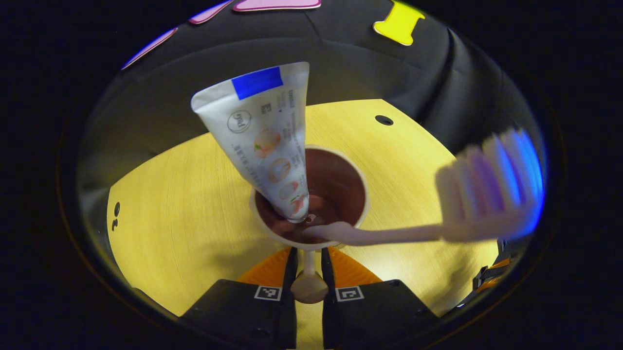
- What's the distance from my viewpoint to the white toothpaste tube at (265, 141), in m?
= 0.06
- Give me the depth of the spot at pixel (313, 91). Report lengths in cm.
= 32
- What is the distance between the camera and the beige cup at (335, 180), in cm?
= 15
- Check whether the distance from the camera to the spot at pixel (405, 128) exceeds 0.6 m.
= Nope.
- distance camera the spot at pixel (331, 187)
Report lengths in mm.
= 165
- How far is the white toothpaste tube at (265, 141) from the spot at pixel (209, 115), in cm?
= 3
